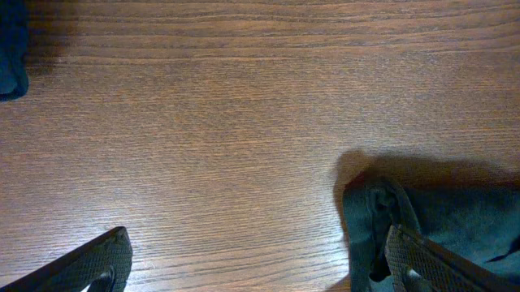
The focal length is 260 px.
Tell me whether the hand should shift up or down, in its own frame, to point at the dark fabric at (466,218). down
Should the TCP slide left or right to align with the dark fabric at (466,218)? right
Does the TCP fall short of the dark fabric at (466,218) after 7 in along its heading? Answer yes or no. no
